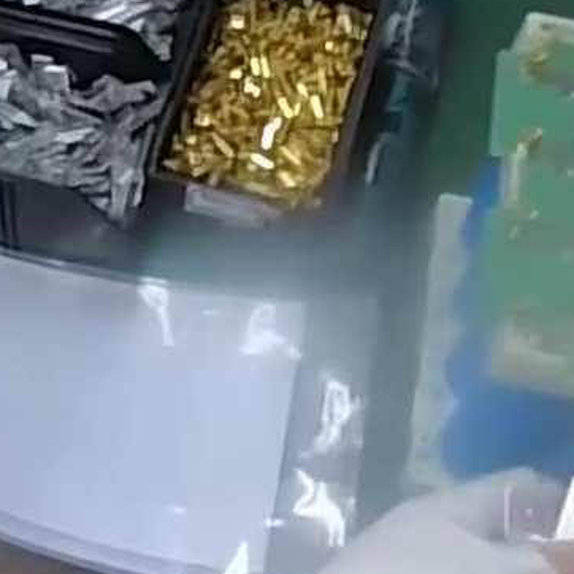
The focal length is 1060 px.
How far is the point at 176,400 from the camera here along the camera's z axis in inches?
21.39

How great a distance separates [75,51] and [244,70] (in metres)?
0.101

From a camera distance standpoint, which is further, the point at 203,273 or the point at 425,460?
the point at 203,273

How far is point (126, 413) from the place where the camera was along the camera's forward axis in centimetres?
53.5

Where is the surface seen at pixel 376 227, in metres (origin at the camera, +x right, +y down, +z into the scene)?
(0.047, -0.032, 0.587)

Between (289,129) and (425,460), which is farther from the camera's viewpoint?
(289,129)

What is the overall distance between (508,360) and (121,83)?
27.8 centimetres

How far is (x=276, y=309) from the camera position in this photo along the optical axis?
57.9cm

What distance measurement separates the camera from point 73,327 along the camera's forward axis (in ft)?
1.838

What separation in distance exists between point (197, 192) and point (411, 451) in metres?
0.175

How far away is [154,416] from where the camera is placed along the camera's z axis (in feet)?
1.754

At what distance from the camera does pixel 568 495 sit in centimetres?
36.6

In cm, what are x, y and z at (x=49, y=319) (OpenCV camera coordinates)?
(-12.8, 1.7, 55.8)

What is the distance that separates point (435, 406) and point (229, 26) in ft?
0.824

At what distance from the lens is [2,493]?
0.482 m

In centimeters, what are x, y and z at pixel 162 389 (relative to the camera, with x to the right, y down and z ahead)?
(-6.5, 5.3, 54.6)

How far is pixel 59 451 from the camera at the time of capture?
0.511 meters

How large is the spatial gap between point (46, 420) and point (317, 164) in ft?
0.666

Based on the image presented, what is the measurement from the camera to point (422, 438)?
1.763 ft

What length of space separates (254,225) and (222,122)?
62mm
